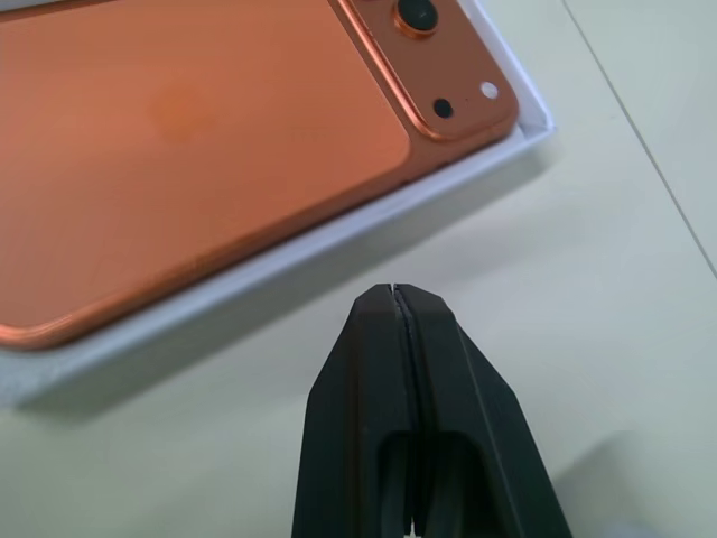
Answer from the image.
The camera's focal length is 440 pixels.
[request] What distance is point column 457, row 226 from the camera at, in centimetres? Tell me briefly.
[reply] Point column 457, row 226 lies at roughly 16.4 centimetres from the camera.
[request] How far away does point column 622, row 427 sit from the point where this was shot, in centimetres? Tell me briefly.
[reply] Seen from the camera, point column 622, row 427 lies at a depth of 16.6 centimetres.
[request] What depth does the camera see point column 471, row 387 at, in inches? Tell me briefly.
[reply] The distance from the camera to point column 471, row 387 is 2.5 inches.
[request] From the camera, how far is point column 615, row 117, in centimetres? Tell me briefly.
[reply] Measured from the camera, point column 615, row 117 is 22.0 centimetres away.
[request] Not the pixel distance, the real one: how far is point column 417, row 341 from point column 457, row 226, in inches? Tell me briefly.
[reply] The distance separating point column 417, row 341 and point column 457, row 226 is roughly 4.0 inches.
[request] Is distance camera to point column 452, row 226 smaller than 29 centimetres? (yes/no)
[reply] Yes
